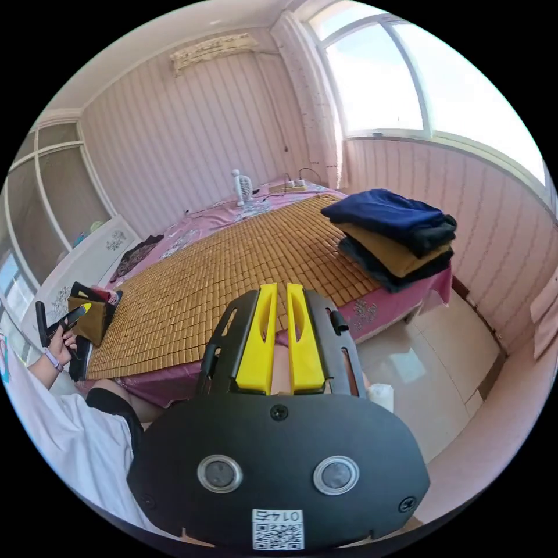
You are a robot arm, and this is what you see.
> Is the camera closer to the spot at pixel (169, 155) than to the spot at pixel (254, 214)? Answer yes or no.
No.
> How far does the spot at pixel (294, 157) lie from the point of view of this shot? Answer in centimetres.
154.1
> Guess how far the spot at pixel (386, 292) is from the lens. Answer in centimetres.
38.0
